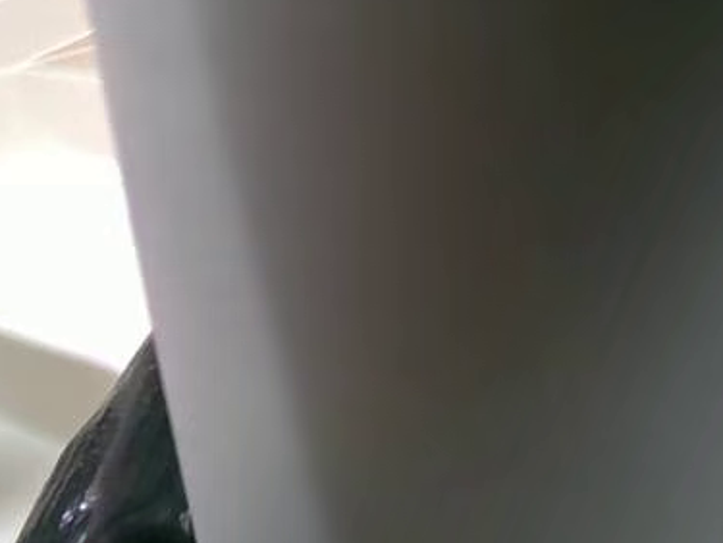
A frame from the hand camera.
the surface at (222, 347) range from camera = 2 in
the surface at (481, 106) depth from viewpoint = 2 in
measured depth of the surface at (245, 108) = 2 in
